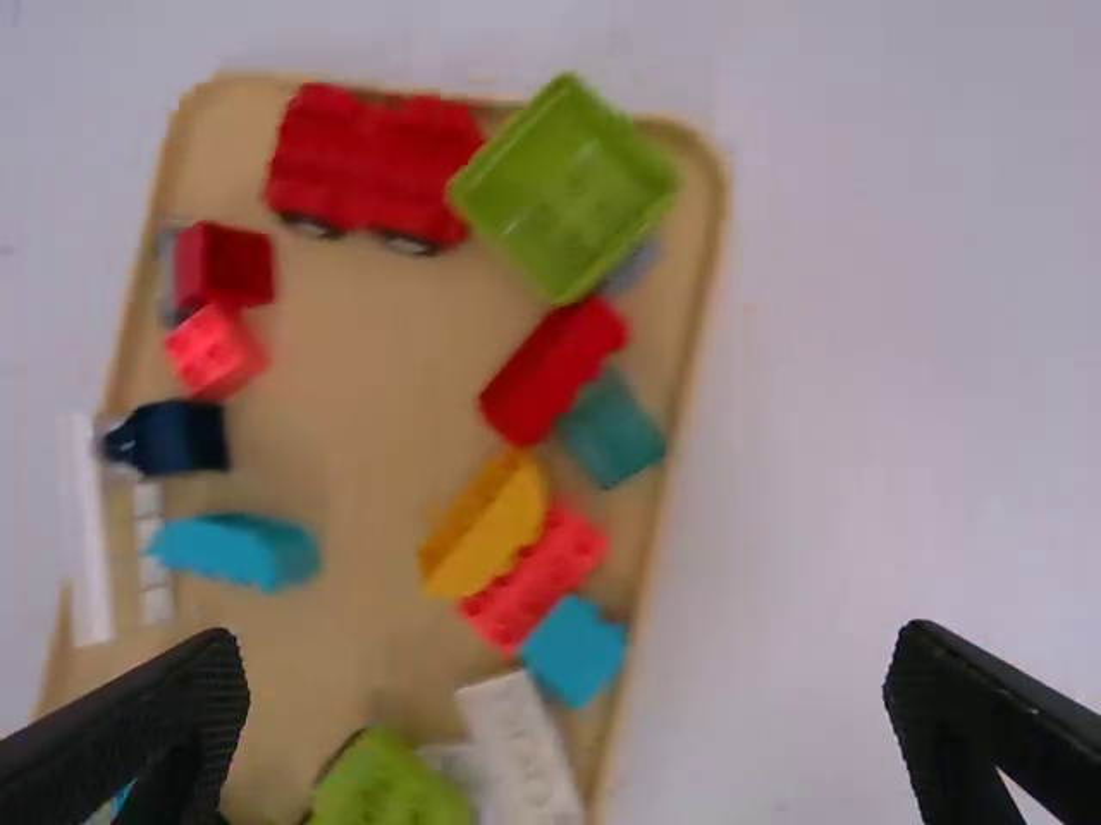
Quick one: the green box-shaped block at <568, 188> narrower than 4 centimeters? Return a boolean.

False

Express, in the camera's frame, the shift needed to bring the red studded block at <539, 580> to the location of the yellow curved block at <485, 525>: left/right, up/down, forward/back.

1.9 centimeters to the left, 2.4 centimeters up, 1.5 centimeters back.

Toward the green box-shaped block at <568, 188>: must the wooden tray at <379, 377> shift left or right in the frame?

Right.

